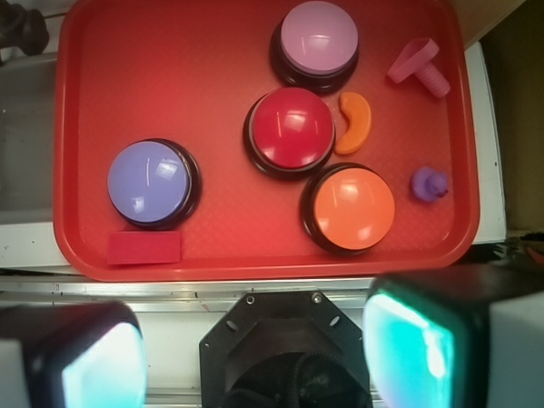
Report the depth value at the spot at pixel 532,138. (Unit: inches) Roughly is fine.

From where the picture was taken, the spot at pixel 532,138 is about 11 in away.

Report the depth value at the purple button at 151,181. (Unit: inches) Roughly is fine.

From where the picture was taken, the purple button at 151,181 is about 10 in away.

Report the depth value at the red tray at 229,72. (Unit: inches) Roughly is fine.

From where the picture was taken, the red tray at 229,72 is about 12 in away.

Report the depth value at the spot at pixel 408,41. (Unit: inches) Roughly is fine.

From where the picture was taken, the spot at pixel 408,41 is about 12 in away.

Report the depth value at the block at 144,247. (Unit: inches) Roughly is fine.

From where the picture was taken, the block at 144,247 is about 11 in away.

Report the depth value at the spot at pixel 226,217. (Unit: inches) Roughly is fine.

From where the picture was taken, the spot at pixel 226,217 is about 12 in away.

